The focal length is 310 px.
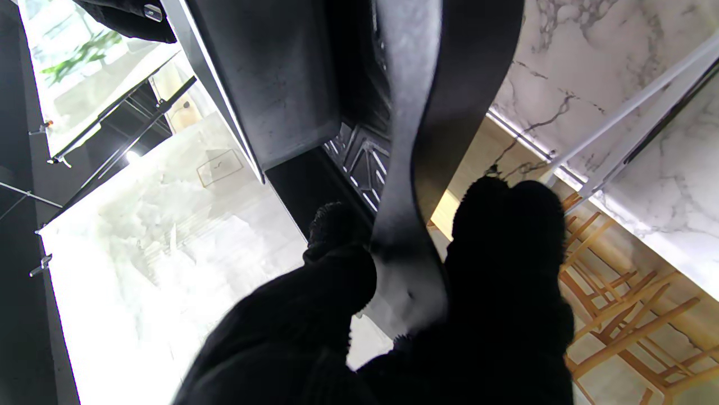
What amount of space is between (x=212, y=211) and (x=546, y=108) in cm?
80.1

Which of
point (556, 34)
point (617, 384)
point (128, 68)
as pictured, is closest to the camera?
point (556, 34)

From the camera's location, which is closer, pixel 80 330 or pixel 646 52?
pixel 646 52

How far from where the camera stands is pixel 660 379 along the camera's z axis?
1.928 ft

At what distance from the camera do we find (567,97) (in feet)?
1.066

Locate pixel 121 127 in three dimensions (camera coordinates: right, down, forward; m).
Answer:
(-2.317, -0.873, 3.037)

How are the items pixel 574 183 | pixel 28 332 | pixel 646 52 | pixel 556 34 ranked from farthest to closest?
pixel 28 332
pixel 574 183
pixel 556 34
pixel 646 52

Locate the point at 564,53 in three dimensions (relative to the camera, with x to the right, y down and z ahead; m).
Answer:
(0.204, -0.156, 0.294)

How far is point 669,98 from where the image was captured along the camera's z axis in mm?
238

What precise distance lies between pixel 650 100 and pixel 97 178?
1325mm

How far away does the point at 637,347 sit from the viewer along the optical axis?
61.6 centimetres

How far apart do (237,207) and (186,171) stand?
9.71 inches

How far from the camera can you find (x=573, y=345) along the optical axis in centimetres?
64.2

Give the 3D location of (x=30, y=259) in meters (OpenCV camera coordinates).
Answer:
(-2.608, 0.359, 2.433)

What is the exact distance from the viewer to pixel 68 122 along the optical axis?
1.330 meters

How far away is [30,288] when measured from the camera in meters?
2.317

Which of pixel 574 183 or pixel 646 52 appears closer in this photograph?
pixel 646 52

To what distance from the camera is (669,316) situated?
61.9 cm

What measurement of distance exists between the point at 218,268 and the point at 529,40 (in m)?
0.751

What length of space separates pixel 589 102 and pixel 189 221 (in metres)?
0.893

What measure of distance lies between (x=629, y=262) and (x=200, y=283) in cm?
97.8

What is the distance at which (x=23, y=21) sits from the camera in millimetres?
1621

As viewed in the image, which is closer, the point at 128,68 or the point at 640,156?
the point at 640,156
